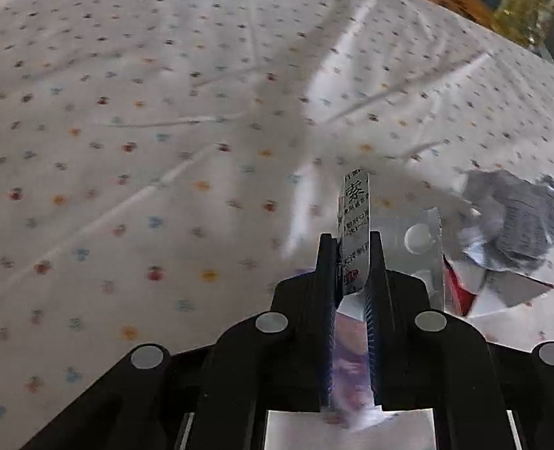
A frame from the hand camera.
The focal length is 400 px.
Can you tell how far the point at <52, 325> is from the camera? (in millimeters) around 156 millimeters
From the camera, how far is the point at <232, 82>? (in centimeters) around 27.3 centimeters
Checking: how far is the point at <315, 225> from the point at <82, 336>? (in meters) around 0.131 meters
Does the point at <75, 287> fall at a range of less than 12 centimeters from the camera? nope
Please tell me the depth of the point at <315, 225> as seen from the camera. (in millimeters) around 215 millimeters
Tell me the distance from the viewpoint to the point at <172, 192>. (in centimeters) around 21.1 centimeters
